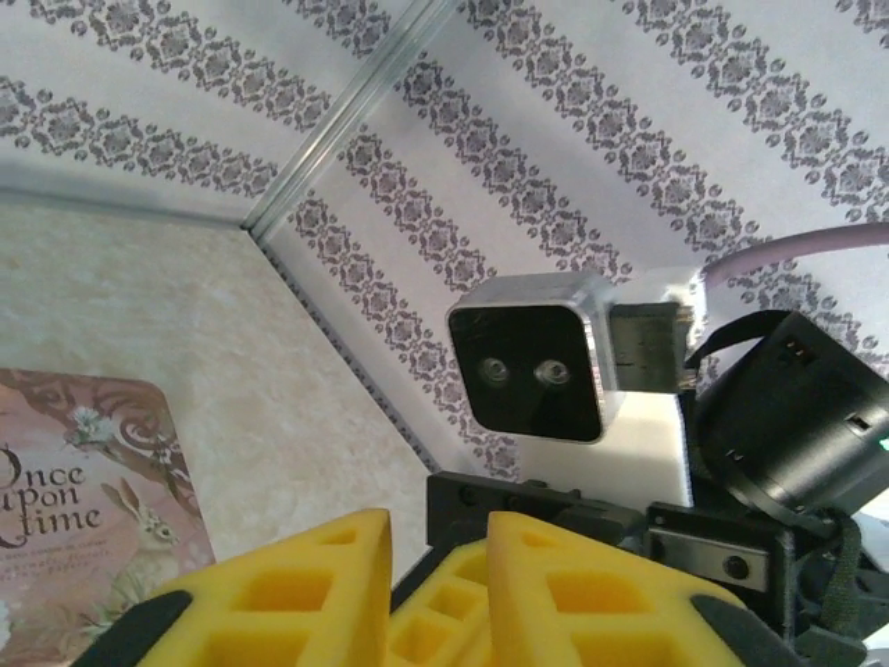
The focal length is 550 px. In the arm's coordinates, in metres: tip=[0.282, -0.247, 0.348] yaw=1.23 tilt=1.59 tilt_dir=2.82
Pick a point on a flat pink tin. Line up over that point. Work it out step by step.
Flat pink tin: pixel (84, 487)
Going straight down, the gripper lands: below the image
Offset right in the image ≈ -0.059 m
Offset up in the image ≈ 0.178 m
Image right, in the arm's axes = (cos(yaw), sin(yaw)) = (cos(1.23), sin(1.23)) = (0.334, 0.942)
Image up, in the arm's axes = (-sin(yaw), cos(yaw)) = (-0.942, 0.334)
Move = offset right × image right + offset up × image up = -0.059 × (0.334, 0.942) + 0.178 × (-0.942, 0.334) = (-0.187, 0.004) m
New position = tip + move = (0.282, -0.247) + (-0.187, 0.004) = (0.095, -0.243) m
Distance to move = √((-0.187)² + 0.004²) = 0.187 m
Lined up before the move (within 0.02 m)? 0.187 ≥ 0.02, so no
